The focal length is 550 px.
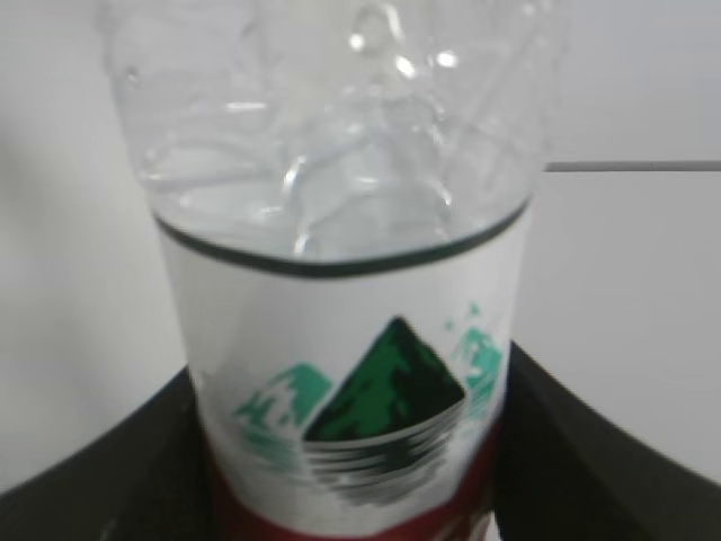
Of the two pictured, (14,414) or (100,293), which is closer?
(14,414)

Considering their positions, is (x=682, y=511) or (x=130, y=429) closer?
(x=682, y=511)

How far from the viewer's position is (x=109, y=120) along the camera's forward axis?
293mm

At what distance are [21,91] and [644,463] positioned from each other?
27.3 cm

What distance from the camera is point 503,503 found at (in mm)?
98

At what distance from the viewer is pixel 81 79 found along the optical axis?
10.88 inches

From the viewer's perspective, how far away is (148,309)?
1.051 ft

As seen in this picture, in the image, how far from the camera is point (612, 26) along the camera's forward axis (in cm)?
33.5

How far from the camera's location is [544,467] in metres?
0.08

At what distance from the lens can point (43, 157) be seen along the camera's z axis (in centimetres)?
25.6

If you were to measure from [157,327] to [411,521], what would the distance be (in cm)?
28.1

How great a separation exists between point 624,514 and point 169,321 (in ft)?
1.03

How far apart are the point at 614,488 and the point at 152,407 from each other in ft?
0.22

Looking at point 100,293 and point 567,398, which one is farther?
point 100,293

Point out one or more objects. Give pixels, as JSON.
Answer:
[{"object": "green mountain label", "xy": [372, 396]}]

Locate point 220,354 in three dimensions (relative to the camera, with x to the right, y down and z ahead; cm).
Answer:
(-2.7, 2.0, 10.5)

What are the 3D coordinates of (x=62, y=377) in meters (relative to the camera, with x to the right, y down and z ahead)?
(-0.143, 0.061, 0.266)

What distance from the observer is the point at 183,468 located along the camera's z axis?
3.12 inches
